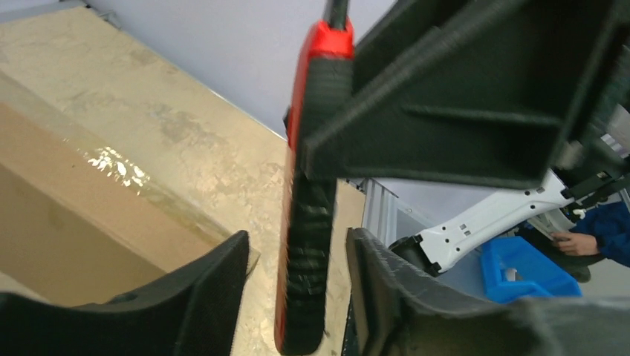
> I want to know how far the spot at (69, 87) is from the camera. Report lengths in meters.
Approximately 0.491 m.
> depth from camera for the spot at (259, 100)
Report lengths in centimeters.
It's about 73.2 cm away.
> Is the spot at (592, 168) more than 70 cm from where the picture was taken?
No.
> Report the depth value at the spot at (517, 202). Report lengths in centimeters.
It's about 43.4 cm away.
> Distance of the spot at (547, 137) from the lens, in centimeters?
It's about 10.0 cm away.
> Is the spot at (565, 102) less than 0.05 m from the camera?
No.
